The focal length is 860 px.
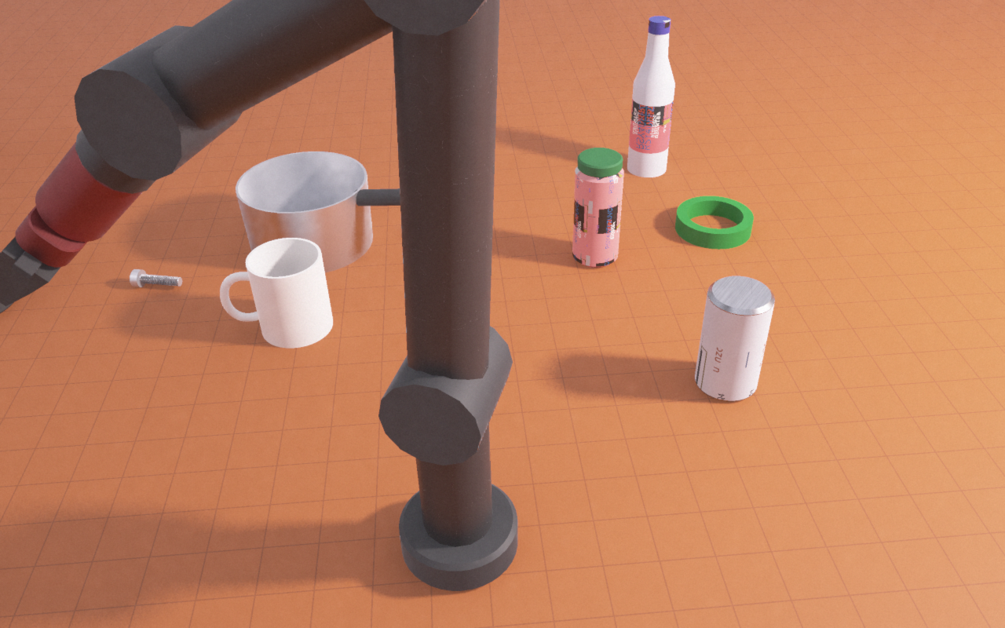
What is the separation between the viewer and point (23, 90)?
64.80 inches

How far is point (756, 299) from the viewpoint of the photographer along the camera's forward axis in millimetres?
855

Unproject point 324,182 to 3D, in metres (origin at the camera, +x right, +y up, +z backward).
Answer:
(-0.252, 0.187, -1.223)

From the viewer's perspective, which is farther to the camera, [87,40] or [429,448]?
[87,40]

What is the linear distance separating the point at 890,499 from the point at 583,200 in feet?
1.59

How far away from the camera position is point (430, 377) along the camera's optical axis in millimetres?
612

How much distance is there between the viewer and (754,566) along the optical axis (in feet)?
2.45

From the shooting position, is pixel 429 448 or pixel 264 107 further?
pixel 264 107

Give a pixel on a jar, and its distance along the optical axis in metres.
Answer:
[597,206], 1.062 metres

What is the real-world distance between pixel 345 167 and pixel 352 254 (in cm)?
13.9

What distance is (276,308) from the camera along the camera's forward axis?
0.97 metres

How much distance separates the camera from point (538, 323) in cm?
103.1

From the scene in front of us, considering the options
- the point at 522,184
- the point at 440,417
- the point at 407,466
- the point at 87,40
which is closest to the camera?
the point at 440,417

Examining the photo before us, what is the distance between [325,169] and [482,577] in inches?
26.97

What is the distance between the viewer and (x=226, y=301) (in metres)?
0.99

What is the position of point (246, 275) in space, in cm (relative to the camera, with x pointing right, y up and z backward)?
(-29.0, 4.4, -97.5)

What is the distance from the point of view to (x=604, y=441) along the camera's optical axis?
34.32 inches

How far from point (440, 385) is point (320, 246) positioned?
54.7cm
